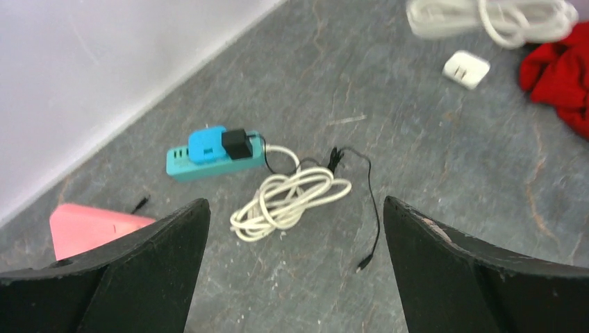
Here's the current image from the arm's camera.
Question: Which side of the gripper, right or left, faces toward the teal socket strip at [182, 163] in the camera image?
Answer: left

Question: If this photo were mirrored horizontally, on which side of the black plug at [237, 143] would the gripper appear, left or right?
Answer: left

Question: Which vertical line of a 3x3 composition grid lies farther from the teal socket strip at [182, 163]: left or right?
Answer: right

